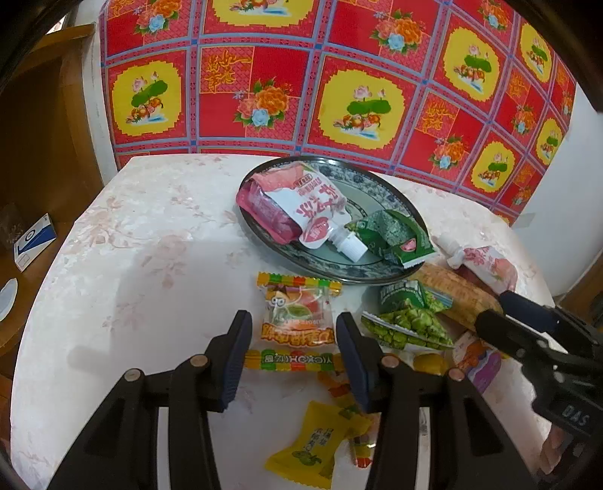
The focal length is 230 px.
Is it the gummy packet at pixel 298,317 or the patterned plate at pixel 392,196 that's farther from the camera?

patterned plate

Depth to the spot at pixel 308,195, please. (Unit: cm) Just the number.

16.0

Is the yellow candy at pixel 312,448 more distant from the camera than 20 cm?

nope

